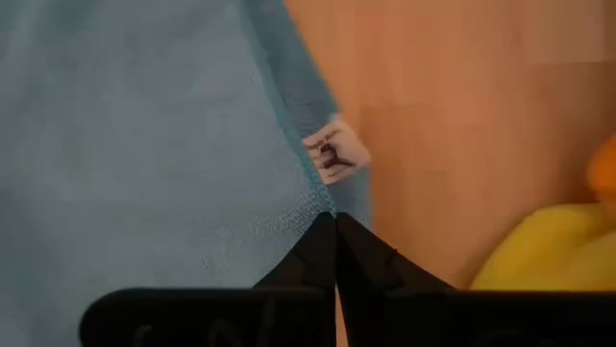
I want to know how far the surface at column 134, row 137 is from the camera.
16.3 cm.
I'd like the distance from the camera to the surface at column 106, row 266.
15.6 cm.
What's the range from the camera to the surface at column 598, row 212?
14.2 cm.
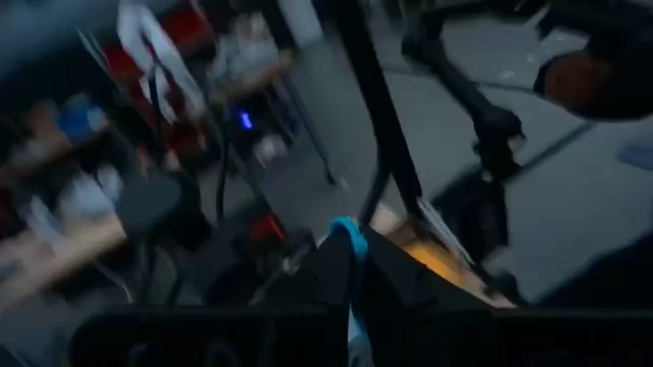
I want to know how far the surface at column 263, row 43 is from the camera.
206.5 cm.
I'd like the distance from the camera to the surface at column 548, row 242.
143.9 cm.
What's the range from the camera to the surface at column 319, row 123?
286.4 cm.
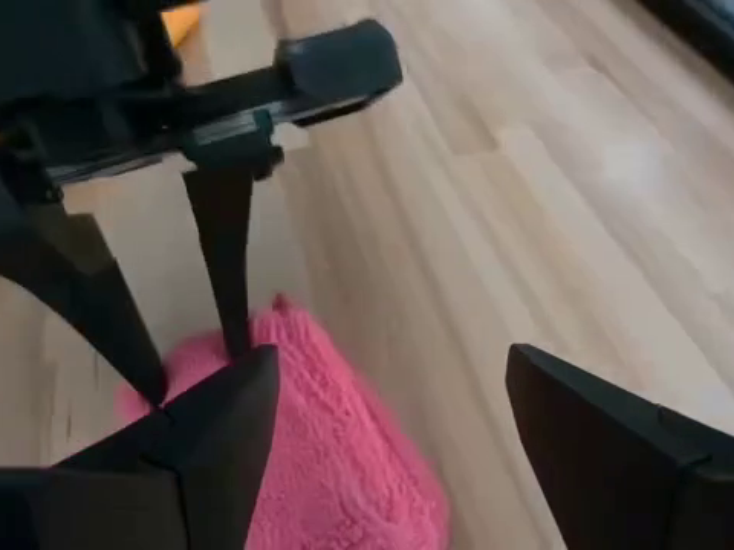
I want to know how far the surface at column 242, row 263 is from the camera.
16.5 cm.
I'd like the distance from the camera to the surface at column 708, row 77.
30.6 cm.
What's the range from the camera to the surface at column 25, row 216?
13.3 cm.
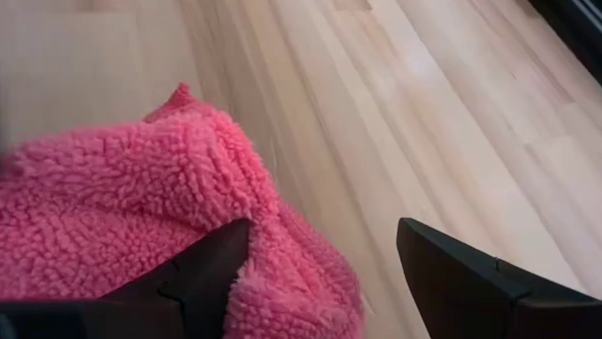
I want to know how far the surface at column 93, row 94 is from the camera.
12.9 cm.
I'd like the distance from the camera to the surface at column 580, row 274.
15.3 cm.
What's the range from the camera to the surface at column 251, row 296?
8.9 cm.
